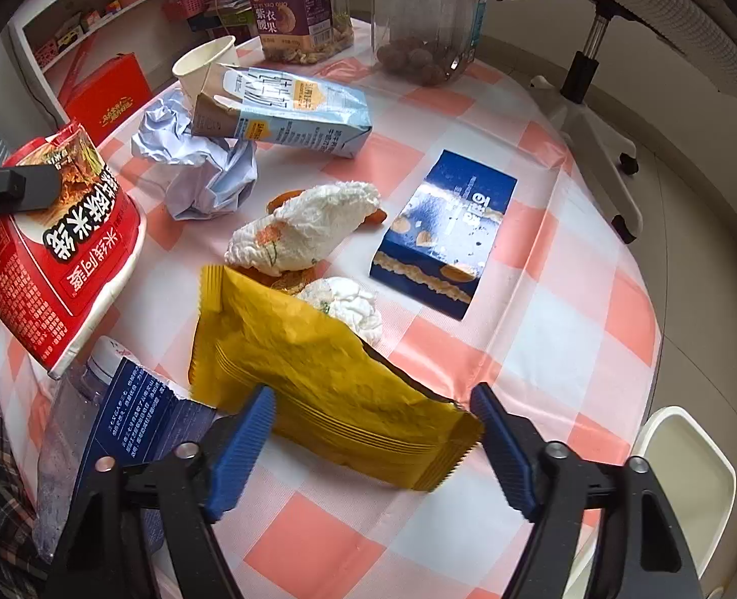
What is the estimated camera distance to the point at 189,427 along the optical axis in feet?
0.335

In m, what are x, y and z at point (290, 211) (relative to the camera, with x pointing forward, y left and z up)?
(0.147, 0.039, 0.044)

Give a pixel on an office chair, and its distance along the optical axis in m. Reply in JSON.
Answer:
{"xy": [579, 78], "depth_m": 0.388}

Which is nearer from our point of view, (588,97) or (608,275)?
(608,275)

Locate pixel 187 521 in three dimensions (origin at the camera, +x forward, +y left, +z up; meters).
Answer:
(0.046, 0.040, -0.048)

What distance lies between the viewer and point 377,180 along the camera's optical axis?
20.6 centimetres

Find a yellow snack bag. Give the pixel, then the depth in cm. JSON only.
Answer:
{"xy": [318, 378], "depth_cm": 10.8}

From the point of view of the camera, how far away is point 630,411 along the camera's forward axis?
13.9 cm

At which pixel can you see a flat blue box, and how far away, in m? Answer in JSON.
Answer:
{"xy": [445, 232], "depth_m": 0.167}

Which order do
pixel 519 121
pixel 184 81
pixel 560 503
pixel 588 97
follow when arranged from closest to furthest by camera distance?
pixel 560 503 → pixel 184 81 → pixel 519 121 → pixel 588 97

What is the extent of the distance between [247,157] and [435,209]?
0.398 ft

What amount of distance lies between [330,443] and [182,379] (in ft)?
0.336

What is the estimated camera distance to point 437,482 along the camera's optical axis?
12.0 cm

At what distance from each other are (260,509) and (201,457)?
90mm

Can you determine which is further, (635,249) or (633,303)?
(635,249)

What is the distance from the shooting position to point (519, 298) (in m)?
0.167

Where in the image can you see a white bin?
[682,464]

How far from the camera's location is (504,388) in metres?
0.149

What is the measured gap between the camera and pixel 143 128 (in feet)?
0.416

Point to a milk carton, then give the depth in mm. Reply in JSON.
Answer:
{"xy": [293, 113], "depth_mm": 173}

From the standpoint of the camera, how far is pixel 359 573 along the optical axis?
0.371 ft

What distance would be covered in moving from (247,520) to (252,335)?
4.13 inches
